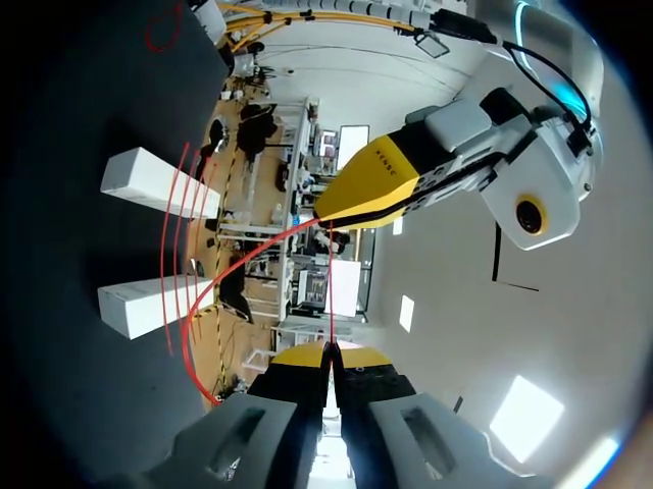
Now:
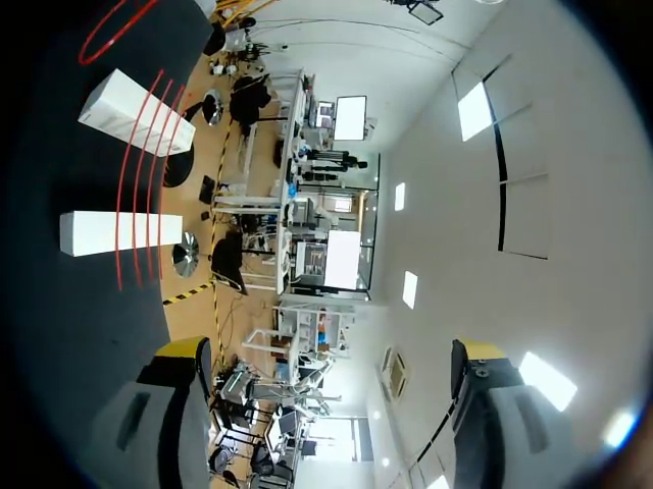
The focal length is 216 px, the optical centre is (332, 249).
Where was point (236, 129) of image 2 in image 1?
[241, 156]
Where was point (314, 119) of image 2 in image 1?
[318, 148]
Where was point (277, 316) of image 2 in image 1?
[275, 336]
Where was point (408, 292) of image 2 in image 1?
[405, 316]
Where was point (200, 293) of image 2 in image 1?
[204, 317]
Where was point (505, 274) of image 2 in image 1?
[498, 304]
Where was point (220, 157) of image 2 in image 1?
[226, 184]
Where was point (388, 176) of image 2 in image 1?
hidden
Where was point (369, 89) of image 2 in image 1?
[372, 117]
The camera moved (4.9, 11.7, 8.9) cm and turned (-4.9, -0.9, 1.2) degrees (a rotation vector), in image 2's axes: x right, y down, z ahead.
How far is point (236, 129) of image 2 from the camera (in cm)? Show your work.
In image 1: (241, 156)
Lens distortion: too large to triangulate
Depth ≈ 199.2 cm
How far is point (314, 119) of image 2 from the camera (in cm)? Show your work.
In image 1: (318, 148)
Lens distortion: too large to triangulate
Depth ≈ 213.8 cm
